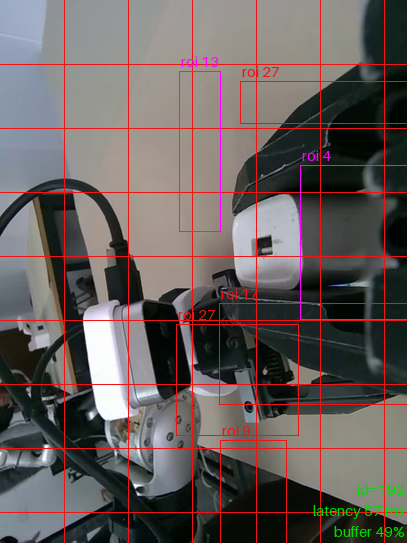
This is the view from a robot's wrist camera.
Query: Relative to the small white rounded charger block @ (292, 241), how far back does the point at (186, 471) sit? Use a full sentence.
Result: The camera's distance to the point at (186, 471) is greater than its distance to the small white rounded charger block @ (292, 241) by 6.2 inches.
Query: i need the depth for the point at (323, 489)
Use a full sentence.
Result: The camera sees the point at (323, 489) at a depth of 8.9 inches.
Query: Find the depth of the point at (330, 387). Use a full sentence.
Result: The point at (330, 387) appears at a camera distance of 5.3 inches.
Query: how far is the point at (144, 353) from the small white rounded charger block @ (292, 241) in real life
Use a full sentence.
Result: In the real scene, the small white rounded charger block @ (292, 241) and the point at (144, 353) are separated by 3.0 inches, point to point.
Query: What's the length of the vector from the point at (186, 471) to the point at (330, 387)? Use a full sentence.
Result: The direct distance between the point at (186, 471) and the point at (330, 387) works out to 5.8 inches.
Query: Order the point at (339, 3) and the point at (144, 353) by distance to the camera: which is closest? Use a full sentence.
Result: Of the point at (339, 3) and the point at (144, 353), the camera is closer to the point at (144, 353).
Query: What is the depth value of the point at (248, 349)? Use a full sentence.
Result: Seen from the camera, the point at (248, 349) lies at a depth of 6.2 inches.
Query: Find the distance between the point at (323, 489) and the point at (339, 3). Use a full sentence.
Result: The estimated distance from the point at (339, 3) to the point at (323, 489) is 11.7 inches.
